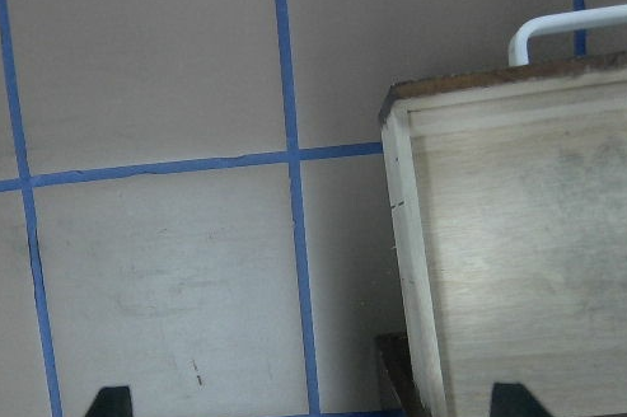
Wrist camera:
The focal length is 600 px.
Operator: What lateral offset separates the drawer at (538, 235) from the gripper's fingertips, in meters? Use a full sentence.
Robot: Laterally, the drawer at (538, 235) lies away from the gripper tips by 0.160 meters to the right.
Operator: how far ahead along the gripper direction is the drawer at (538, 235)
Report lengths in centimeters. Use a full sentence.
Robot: Only counting the approach direction, the drawer at (538, 235) is forward of the fingertip plane by 23.8 centimeters.
